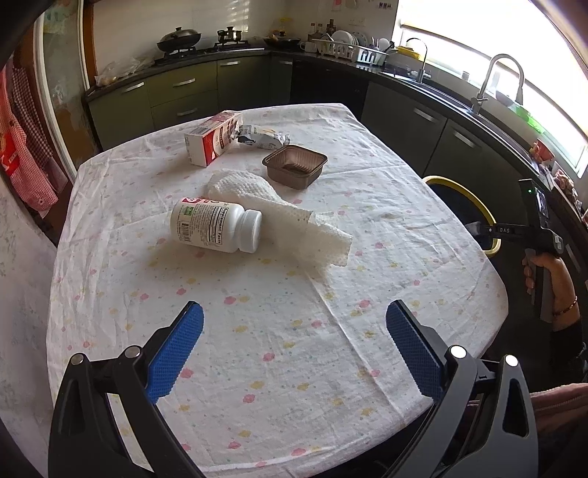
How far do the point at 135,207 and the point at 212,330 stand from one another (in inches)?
7.96

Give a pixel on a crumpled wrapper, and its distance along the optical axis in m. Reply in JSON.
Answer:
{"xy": [263, 138], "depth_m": 0.324}

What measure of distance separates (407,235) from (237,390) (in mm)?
245

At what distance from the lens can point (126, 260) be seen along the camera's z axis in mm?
200

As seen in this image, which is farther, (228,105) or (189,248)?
(228,105)

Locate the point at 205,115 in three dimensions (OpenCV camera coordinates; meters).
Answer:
(-0.586, -0.861, 1.279)

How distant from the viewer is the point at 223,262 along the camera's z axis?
0.21m

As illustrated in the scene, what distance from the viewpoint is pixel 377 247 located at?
237 millimetres

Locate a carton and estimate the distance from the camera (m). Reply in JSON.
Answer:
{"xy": [211, 142], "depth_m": 0.291}

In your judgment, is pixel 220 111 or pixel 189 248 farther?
pixel 220 111

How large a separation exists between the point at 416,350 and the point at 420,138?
0.91 meters

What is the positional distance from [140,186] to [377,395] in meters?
0.38

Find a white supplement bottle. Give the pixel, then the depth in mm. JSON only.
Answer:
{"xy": [215, 230], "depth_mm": 187}

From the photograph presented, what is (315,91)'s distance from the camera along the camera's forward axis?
106.3 centimetres

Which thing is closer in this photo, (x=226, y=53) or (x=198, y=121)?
(x=198, y=121)

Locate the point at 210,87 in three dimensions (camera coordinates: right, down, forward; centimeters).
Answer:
(-52.9, -100.5, 115.0)

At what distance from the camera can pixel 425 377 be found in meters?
0.06

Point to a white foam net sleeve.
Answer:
(279, 213)

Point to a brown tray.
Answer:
(294, 166)

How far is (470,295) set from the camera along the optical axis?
20.4 centimetres

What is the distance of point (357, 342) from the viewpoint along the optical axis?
0.17 m

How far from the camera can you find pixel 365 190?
296 millimetres
